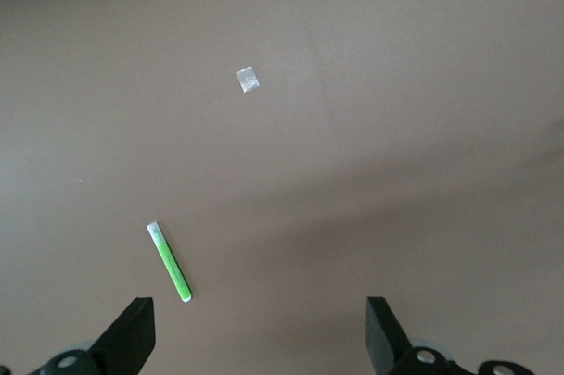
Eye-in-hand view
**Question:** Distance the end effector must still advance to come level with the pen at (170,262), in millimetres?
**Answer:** 370 mm

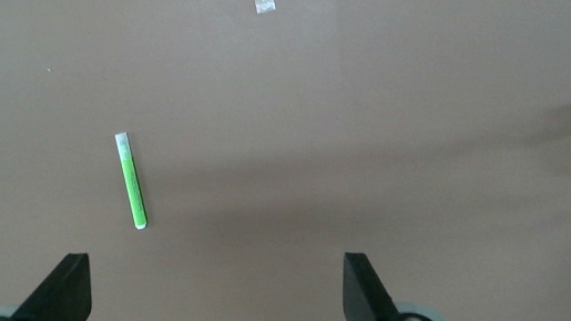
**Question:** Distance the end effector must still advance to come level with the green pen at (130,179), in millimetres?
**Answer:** 404 mm

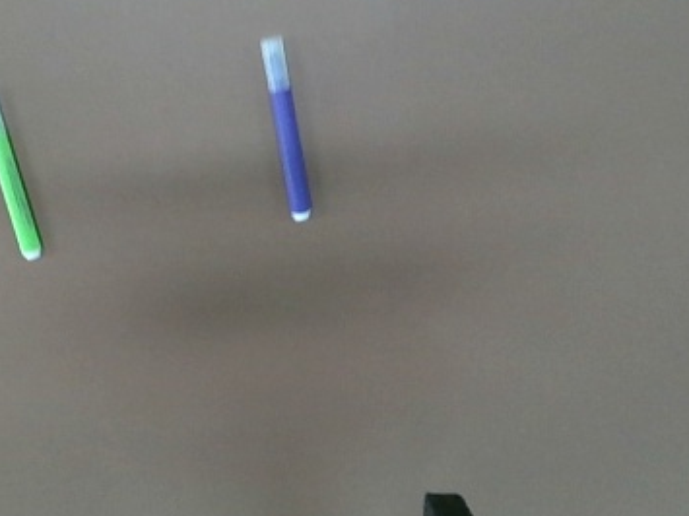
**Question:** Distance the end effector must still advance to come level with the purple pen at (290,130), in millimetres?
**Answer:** 389 mm

